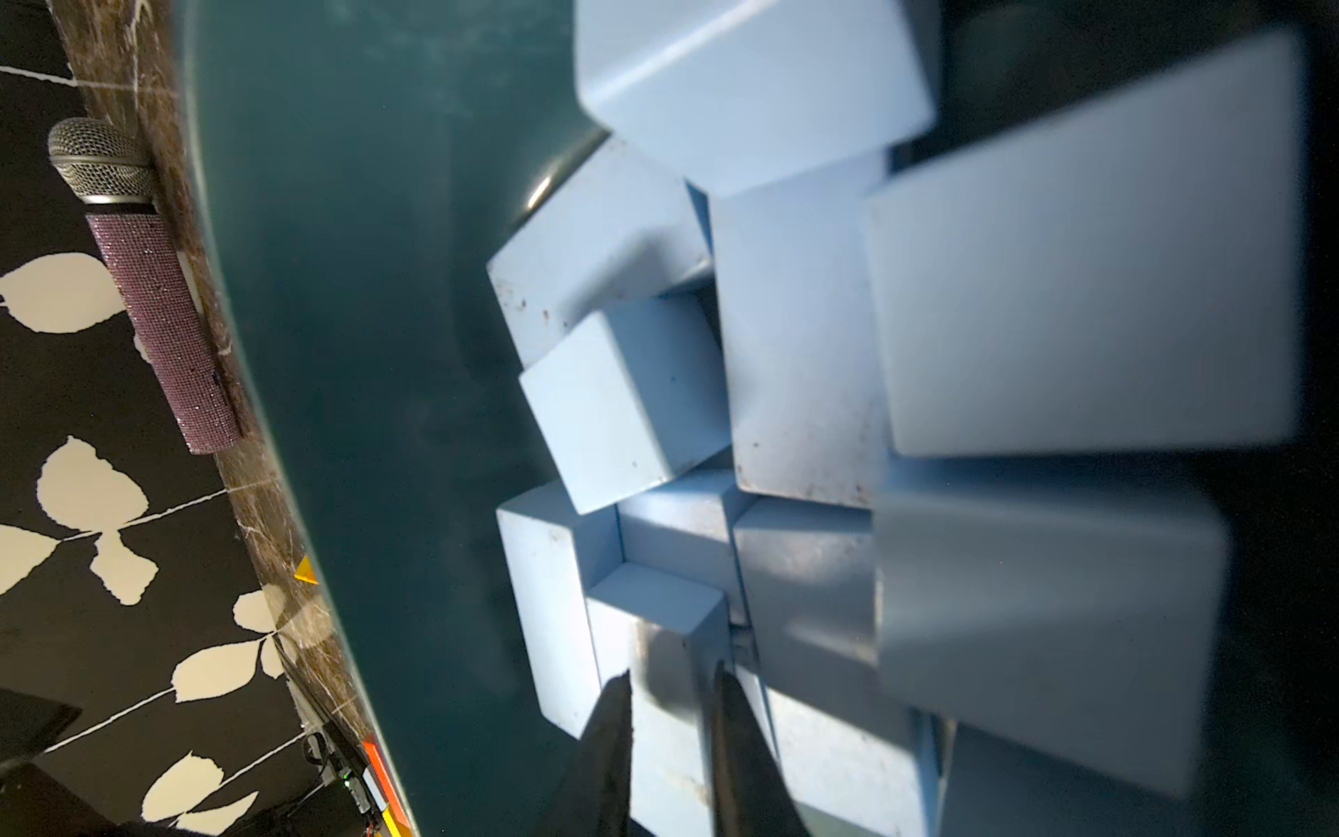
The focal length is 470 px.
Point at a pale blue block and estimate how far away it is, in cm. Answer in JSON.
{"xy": [750, 91], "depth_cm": 4.8}
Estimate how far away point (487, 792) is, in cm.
12.8
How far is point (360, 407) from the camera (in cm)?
10.8
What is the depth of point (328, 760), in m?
0.545
